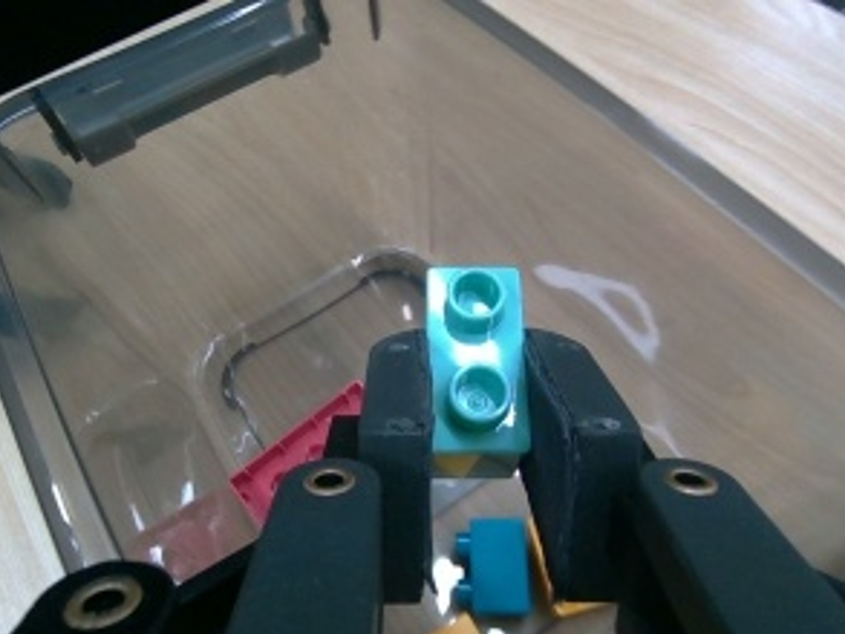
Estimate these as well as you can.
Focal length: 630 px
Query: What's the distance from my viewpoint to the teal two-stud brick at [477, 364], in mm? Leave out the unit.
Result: 96
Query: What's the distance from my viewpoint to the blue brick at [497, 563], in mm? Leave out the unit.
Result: 213
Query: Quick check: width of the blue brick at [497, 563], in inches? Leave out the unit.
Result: 0.9
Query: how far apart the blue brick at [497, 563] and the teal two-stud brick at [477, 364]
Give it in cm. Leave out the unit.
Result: 13.9
